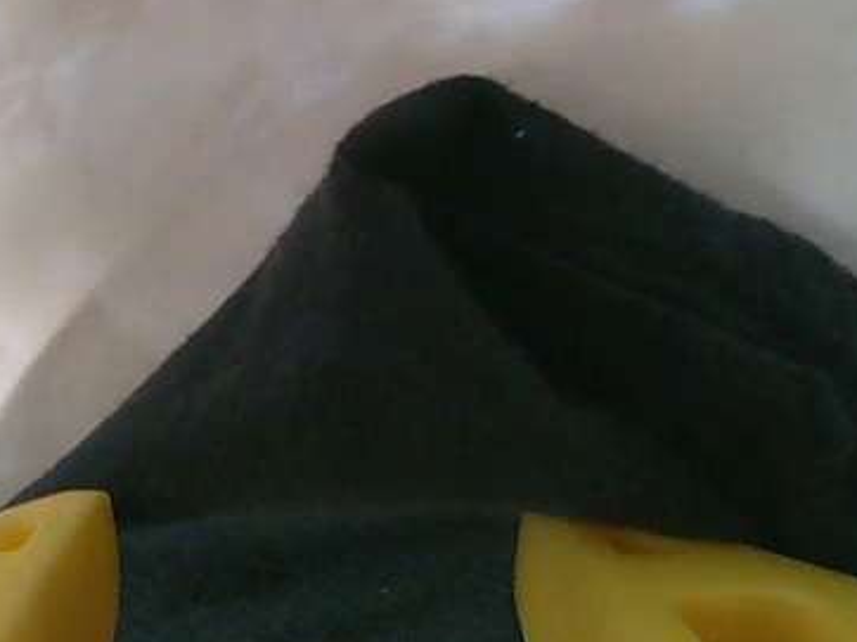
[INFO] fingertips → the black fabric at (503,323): 3 centimetres
